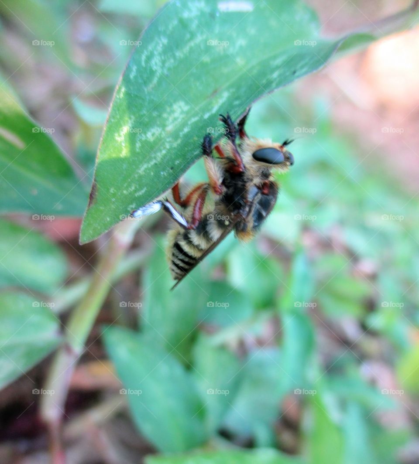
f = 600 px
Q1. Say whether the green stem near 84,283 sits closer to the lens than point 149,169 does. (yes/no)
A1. no

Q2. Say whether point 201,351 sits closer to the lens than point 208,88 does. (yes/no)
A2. no

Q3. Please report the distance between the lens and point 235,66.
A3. It's 2.7 in away.

